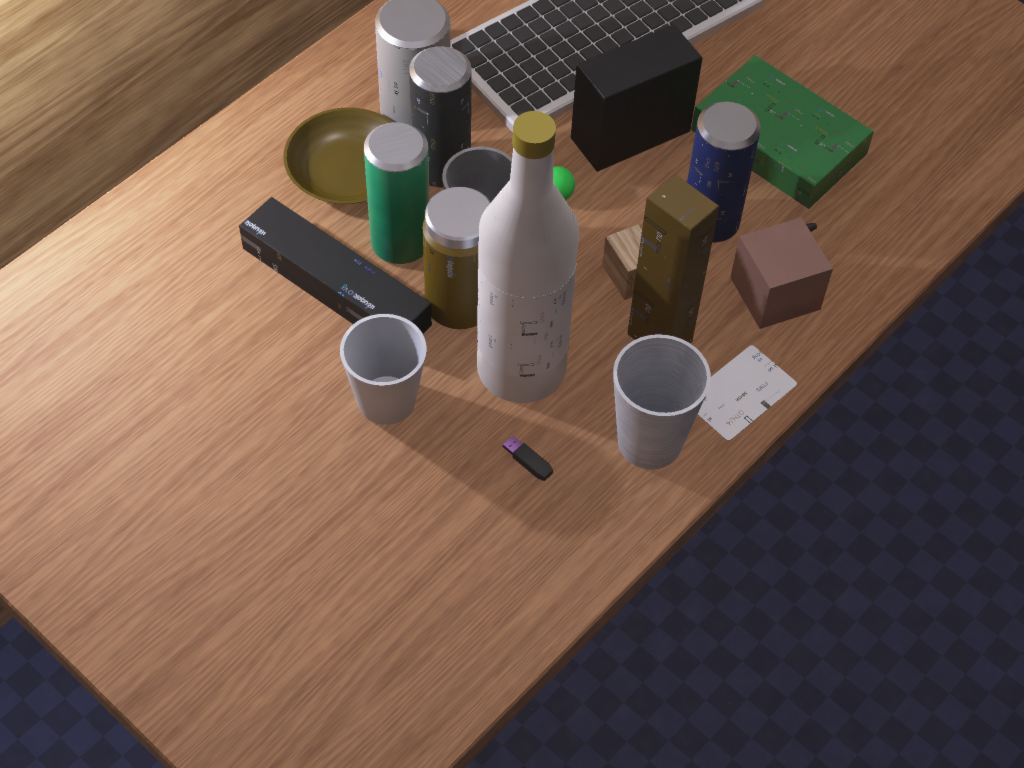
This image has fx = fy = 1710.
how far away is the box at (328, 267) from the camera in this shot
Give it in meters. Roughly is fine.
1.5
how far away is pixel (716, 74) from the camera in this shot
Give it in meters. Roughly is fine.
1.6
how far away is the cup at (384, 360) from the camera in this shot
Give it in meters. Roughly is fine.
1.4
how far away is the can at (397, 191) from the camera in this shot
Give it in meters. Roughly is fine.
1.4
